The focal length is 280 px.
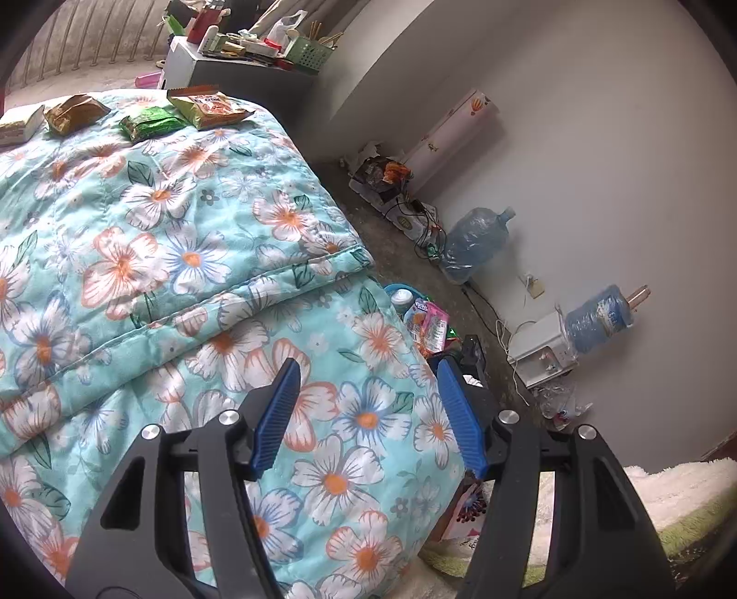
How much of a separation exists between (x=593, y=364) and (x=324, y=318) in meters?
1.797

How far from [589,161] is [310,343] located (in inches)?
63.66

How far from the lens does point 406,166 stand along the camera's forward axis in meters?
1.376

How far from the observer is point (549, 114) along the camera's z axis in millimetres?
1046

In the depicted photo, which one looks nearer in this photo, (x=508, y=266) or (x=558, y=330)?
(x=558, y=330)

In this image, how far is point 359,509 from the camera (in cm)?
15.5

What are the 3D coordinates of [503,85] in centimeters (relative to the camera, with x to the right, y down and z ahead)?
(72.0, -112.0, 110.0)

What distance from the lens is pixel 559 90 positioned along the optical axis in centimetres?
94.5

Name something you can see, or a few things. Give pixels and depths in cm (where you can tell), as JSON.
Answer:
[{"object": "blue basket", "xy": [399, 295]}, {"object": "brown packet", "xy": [74, 113]}, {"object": "orange-and-green snack bag", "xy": [210, 108], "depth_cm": 24.8}, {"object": "floral quilt", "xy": [152, 258], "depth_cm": 15.4}, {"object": "green packet", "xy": [150, 125]}]

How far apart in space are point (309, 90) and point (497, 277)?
4.581 feet

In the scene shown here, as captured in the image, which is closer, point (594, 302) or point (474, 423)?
point (474, 423)

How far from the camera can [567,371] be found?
1.265 m

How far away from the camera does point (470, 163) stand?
139.1cm

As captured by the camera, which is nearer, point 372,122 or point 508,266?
point 372,122

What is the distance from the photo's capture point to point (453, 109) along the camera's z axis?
1.139 m

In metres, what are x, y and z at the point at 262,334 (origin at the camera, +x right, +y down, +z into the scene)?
(-0.077, 0.029, 0.191)

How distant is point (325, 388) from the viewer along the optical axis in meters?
0.200

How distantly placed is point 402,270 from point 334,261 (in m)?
0.997
